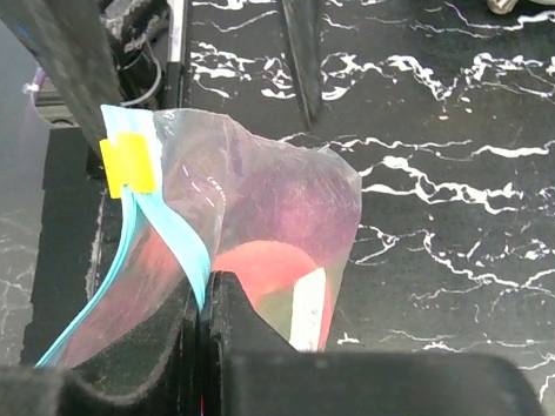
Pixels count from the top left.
Give me the depth of point 288,22. Use m.
Answer: 0.135
Could you tell me how far apart point 288,22 and point 13,212 really are in m?
Answer: 0.399
Distance, point 44,80 to point 345,131 in m?
Answer: 0.304
Along the viewing direction, how far away is point 345,131 in m?
Answer: 0.469
Looking at this photo, what's the depth of point 529,262 in m?
Answer: 0.421
